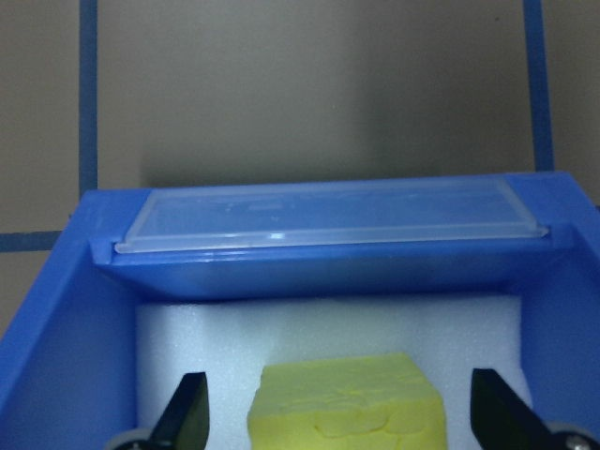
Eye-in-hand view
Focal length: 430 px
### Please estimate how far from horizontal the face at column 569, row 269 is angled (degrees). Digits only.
85

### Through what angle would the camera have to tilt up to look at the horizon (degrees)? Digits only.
86

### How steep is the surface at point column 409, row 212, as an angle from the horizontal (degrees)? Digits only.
42

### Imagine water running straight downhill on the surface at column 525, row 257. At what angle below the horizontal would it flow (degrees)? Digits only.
63

